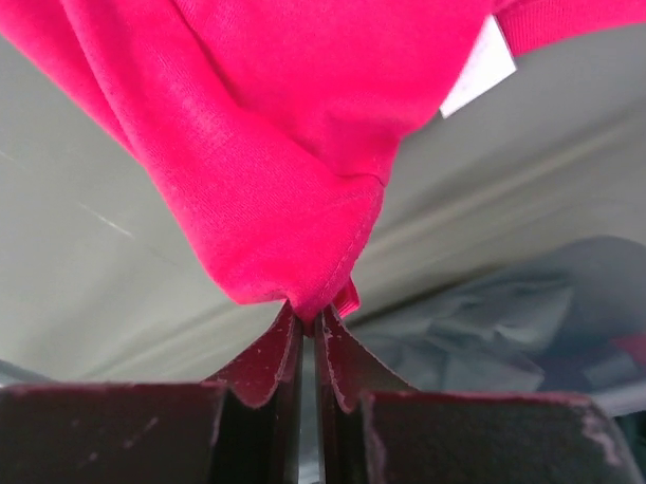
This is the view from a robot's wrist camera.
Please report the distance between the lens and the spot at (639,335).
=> Approximately 23.4 cm.
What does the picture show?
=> A dark two-jawed gripper is pinching a bright pink garment above a plain grey surface, with a crinkled bluish-grey item nearby.
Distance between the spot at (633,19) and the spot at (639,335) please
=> Approximately 18.4 cm.
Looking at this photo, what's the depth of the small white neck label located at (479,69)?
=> Approximately 13.3 cm.
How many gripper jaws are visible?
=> There are two gripper jaws.
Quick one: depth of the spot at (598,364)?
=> Approximately 22.4 cm.
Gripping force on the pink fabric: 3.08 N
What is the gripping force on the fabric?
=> 3.08 N
